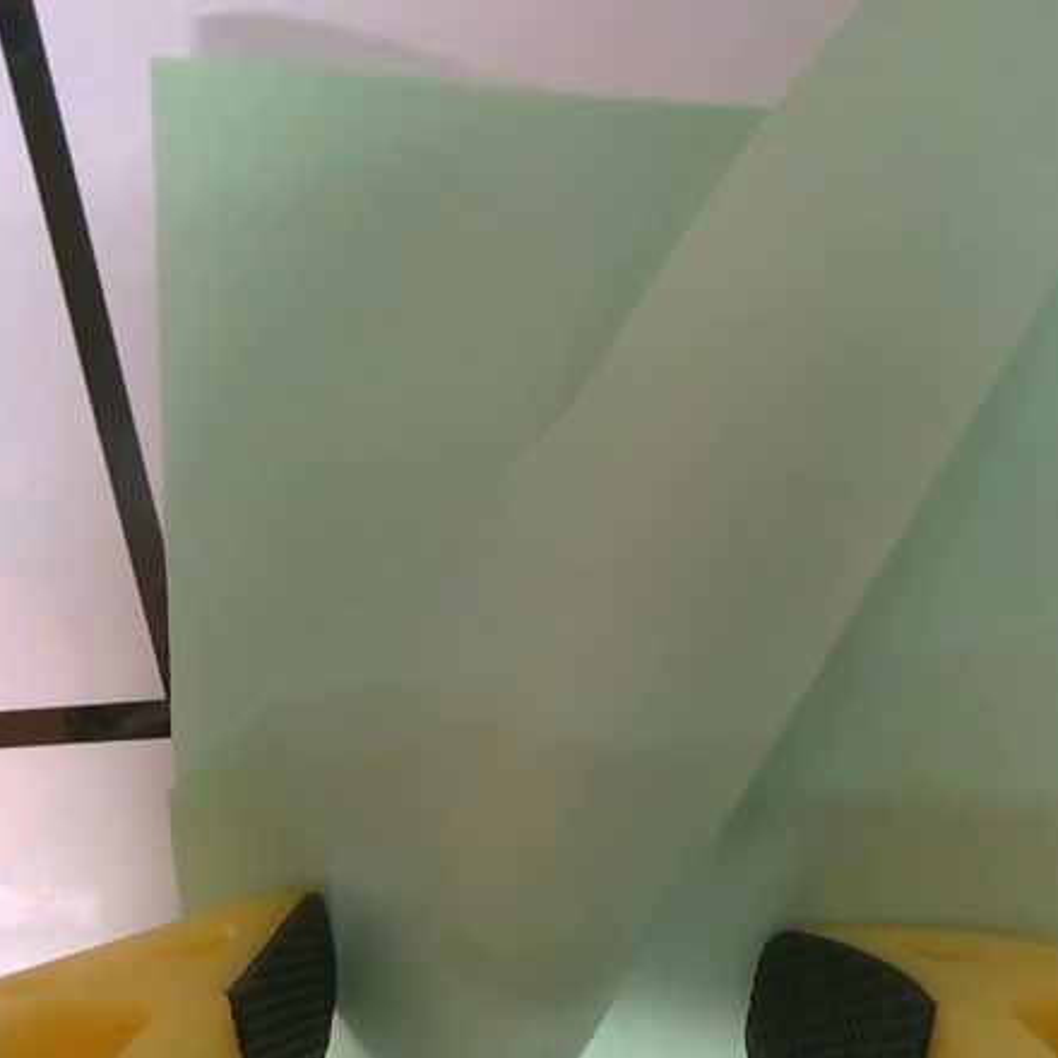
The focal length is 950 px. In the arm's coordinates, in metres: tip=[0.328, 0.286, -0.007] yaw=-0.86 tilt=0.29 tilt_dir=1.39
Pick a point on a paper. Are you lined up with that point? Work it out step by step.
Paper: pixel (508, 482)
Where the gripper would land: (575, 937)
Gap right in the picture: about -0.001 m
Gap up in the picture: about 0.046 m
Picture right, in the arm's axes = (cos(yaw), sin(yaw)) = (cos(-0.86), sin(-0.86)) = (0.652, -0.758)
Picture up, in the arm's axes = (-sin(yaw), cos(yaw)) = (0.758, 0.652)
Move = gap right * picture right + gap up * picture up = -0.001 * (0.652, -0.758) + 0.046 * (0.758, 0.652) = (0.034, 0.031) m
New position = tip + move = (0.328, 0.286) + (0.034, 0.031) = (0.362, 0.317) m
Length of the move = sqrt(0.034^2 + 0.031^2) = 0.046 m
Lined up (within 0.02 m)? 0.046 >= 0.02, so no
